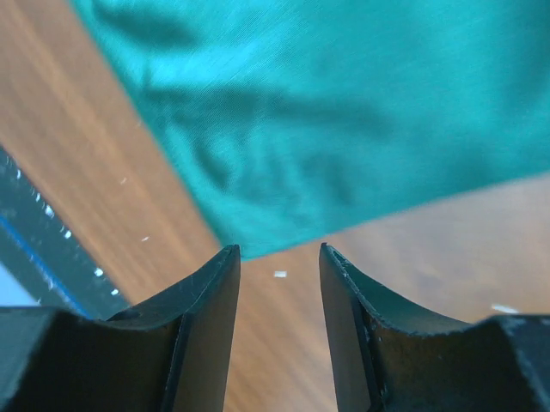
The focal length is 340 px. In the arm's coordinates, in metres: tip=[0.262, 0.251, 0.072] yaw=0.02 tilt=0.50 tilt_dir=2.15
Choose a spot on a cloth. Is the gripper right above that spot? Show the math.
Cloth: pixel (306, 119)
Going straight down, the gripper lands at: (309, 196)
Offset right in the picture ≈ -0.003 m
Offset up in the picture ≈ 0.046 m
Picture right, in the arm's axes = (cos(yaw), sin(yaw)) = (cos(0.02), sin(0.02)) = (1.000, 0.020)
Picture up, in the arm's axes = (-sin(yaw), cos(yaw)) = (-0.020, 1.000)
Move = offset right × picture right + offset up × picture up = -0.003 × (1.000, 0.020) + 0.046 × (-0.020, 1.000) = (-0.004, 0.046) m
New position = tip + move = (0.262, 0.251) + (-0.004, 0.046) = (0.258, 0.297) m
Distance to move = √((-0.004)² + 0.046²) = 0.046 m
Lined up (within 0.02 m)? 0.046 ≥ 0.02, so no
